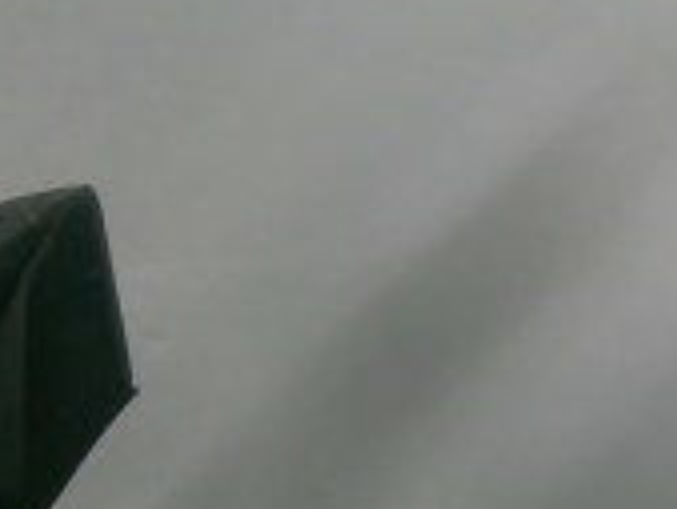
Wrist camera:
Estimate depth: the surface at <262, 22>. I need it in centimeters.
Approx. 15.9 cm.
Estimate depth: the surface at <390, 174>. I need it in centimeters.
Approx. 16.1 cm.
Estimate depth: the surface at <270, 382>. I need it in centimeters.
Approx. 16.9 cm.
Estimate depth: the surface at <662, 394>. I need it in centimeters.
Approx. 16.2 cm.
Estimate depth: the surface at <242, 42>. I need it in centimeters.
Approx. 16.0 cm.
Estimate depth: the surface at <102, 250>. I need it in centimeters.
Approx. 9.3 cm.
